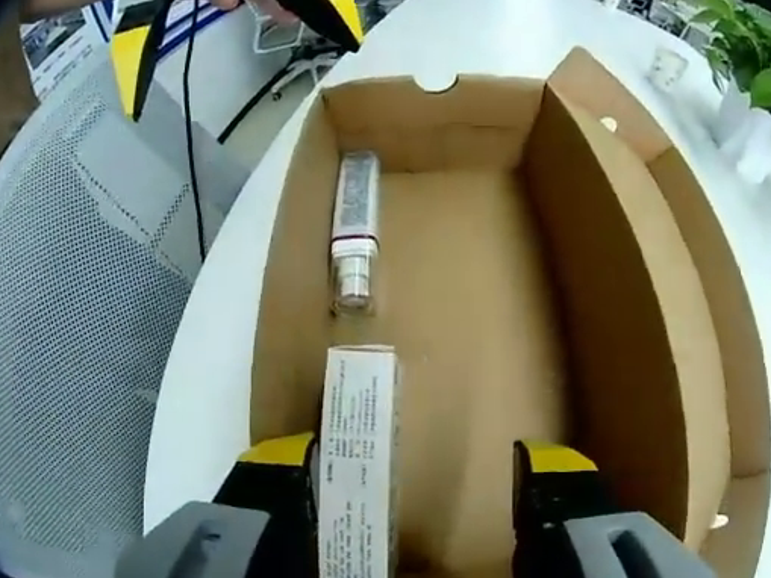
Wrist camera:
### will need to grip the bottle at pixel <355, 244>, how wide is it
27mm

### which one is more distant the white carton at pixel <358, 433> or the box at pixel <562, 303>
the box

